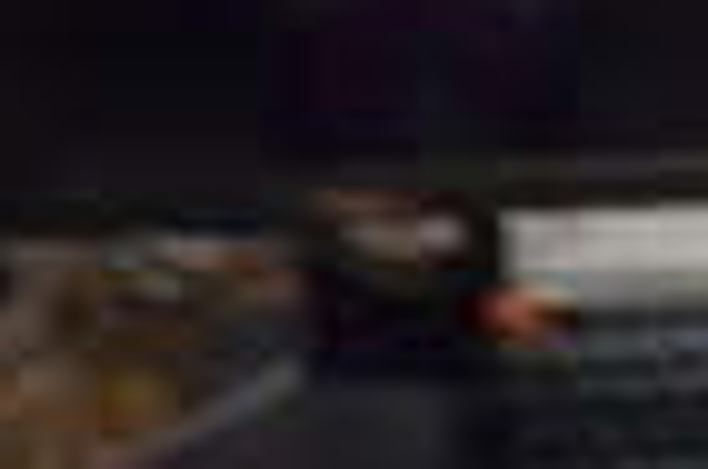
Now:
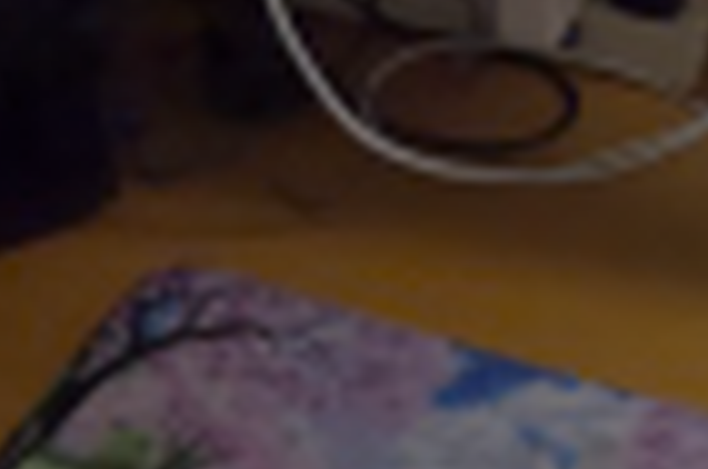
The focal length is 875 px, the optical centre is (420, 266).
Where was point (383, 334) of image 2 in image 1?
out of view
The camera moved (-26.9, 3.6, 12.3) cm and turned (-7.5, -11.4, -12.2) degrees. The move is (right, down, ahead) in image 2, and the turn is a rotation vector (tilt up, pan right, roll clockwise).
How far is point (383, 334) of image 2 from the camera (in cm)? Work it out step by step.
Match in image 1: out of view, so can't triangulate
Estimated depth ≈ 30.4 cm
